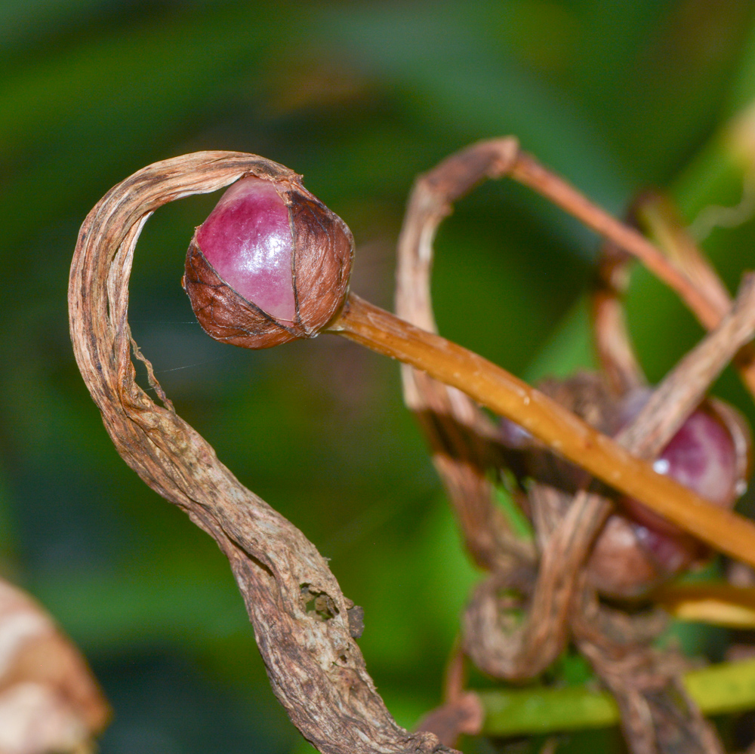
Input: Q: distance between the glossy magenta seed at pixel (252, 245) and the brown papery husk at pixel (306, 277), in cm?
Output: about 0.4 centimetres
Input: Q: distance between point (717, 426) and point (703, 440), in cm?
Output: about 0.3 centimetres
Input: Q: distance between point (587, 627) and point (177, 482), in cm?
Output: about 5.4 centimetres
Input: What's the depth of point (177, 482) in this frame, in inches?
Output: about 3.5 inches
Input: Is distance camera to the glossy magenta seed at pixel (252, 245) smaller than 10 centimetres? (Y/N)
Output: Y
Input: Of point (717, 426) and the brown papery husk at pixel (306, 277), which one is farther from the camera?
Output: point (717, 426)
